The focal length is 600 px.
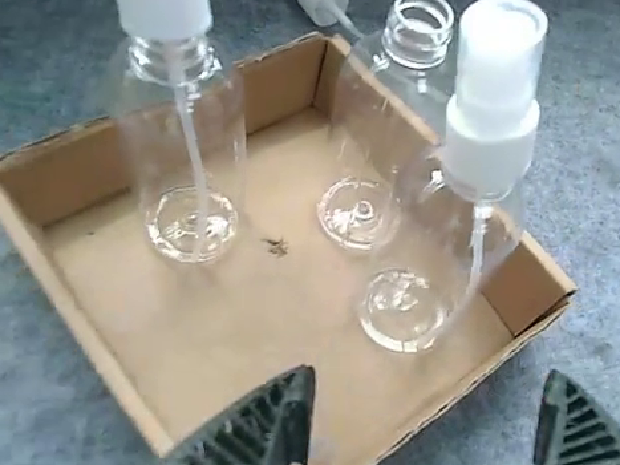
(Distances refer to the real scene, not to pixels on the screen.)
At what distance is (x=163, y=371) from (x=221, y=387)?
0.022 m

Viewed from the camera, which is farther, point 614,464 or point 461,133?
point 461,133

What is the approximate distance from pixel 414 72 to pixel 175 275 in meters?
0.124

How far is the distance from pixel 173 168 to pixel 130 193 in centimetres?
7.0

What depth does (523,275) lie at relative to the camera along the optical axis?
23.1 centimetres

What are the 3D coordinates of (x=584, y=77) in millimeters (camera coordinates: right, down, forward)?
(158, -89, 339)

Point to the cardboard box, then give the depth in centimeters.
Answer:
(206, 334), 23.6 centimeters

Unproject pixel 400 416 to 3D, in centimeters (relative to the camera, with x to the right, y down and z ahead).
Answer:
(3.5, 7.1, 22.7)

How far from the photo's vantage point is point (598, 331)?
25.5cm

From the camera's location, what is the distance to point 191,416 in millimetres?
220

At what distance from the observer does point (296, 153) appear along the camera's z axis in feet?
0.935

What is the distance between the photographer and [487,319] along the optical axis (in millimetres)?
251

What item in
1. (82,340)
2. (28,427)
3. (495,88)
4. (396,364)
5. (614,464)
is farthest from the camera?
(396,364)

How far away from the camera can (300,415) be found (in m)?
0.115

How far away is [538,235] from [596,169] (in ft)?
0.194

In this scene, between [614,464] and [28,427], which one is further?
[28,427]

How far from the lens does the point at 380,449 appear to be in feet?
0.699

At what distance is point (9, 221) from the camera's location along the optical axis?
0.208m
